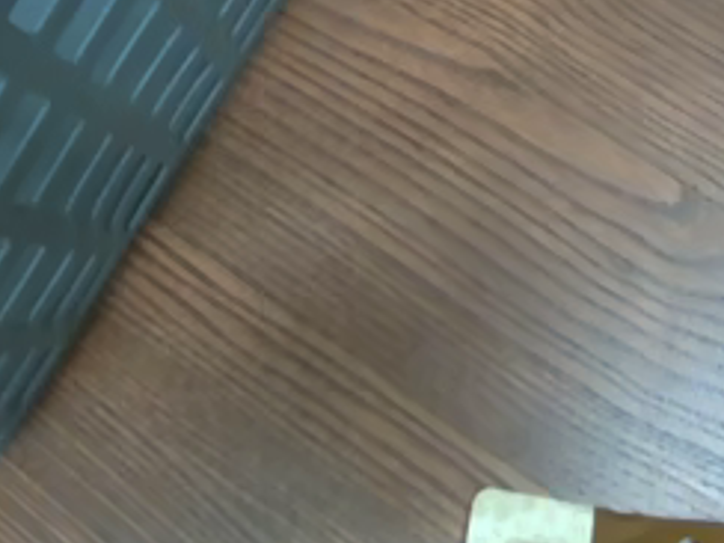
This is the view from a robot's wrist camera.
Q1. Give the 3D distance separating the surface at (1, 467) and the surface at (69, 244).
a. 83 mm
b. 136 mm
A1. b. 136 mm

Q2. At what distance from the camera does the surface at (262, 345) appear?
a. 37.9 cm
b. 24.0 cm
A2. a. 37.9 cm

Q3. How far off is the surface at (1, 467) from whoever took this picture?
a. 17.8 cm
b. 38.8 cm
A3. b. 38.8 cm

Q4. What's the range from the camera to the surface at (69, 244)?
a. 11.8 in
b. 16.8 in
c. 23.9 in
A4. a. 11.8 in

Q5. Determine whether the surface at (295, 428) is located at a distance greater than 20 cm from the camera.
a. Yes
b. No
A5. a. Yes

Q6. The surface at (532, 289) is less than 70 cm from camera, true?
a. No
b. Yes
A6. b. Yes

